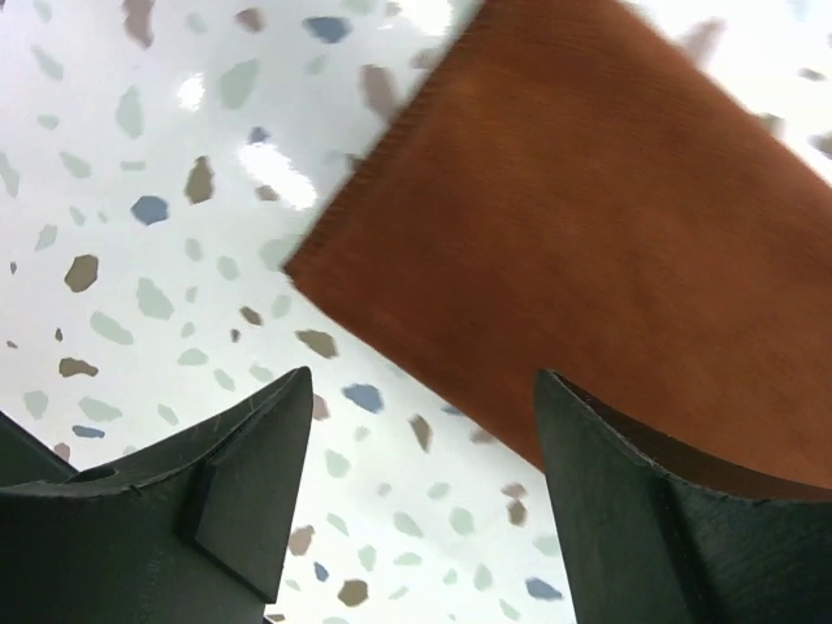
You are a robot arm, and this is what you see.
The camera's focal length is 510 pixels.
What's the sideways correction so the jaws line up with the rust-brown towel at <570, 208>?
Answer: Roughly 5.4 cm to the right.
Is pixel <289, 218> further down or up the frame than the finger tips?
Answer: Pixel <289, 218> is further up in the frame.
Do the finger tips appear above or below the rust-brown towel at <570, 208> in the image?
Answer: In the image, the finger tips are below the rust-brown towel at <570, 208>.
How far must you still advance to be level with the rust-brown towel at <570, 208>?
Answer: Looks like 6.8 cm.
